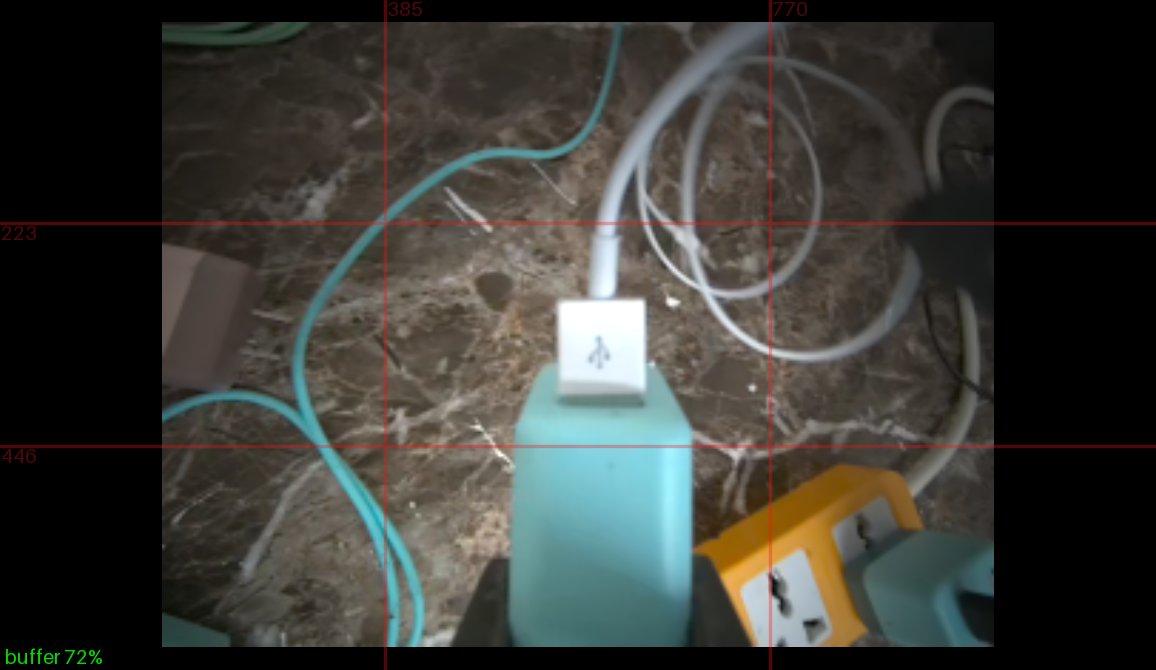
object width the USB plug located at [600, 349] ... 0.5 inches
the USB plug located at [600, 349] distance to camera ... 3.1 inches
